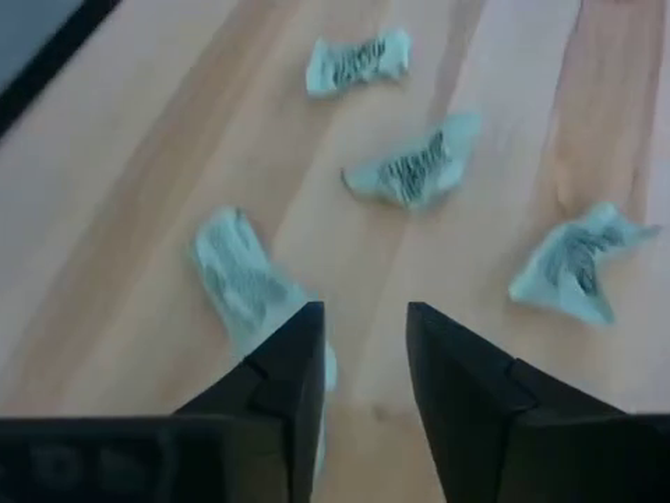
- can u tell if the pale green crinkly packet located at (x=411, y=179) is left or right of gripper
- My answer: right.
- Given the wrist camera frame, should the end effector be moved up or down to point directly at the pale green crinkly packet located at (x=411, y=179)?
- Looks like up.
